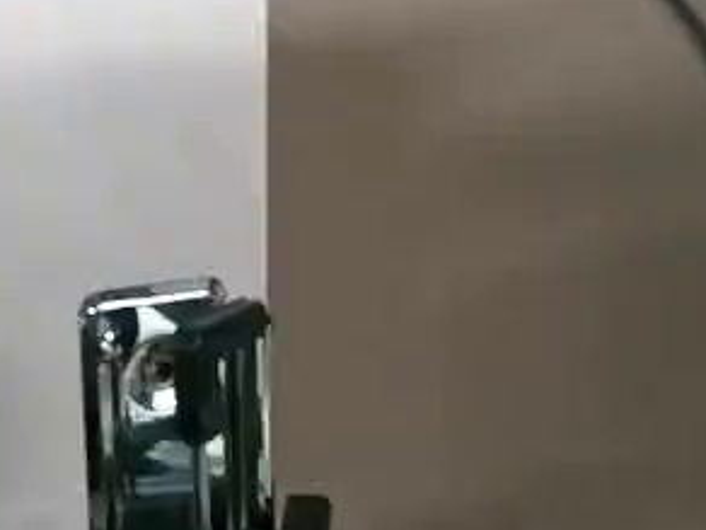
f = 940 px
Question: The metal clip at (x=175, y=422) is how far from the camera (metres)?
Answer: 0.126 m

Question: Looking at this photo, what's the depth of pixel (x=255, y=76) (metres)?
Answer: 0.131 m

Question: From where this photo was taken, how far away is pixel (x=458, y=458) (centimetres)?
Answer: 41.6 cm

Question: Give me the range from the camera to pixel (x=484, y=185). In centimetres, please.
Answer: 39.2 cm

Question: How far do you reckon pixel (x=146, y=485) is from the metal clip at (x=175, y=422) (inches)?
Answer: 0.4 in

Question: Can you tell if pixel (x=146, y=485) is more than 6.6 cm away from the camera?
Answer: yes

